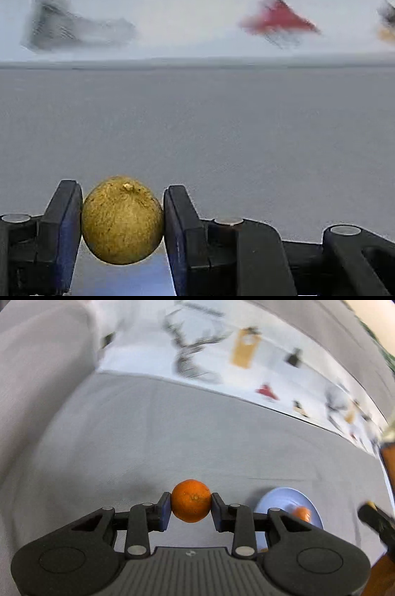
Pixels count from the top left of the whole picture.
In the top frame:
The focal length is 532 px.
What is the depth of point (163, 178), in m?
0.41
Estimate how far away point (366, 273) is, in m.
0.07
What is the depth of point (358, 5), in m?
0.55
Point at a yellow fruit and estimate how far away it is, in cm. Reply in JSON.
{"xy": [123, 221], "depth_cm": 12.7}
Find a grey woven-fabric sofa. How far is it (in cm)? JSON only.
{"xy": [377, 164], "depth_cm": 38.4}
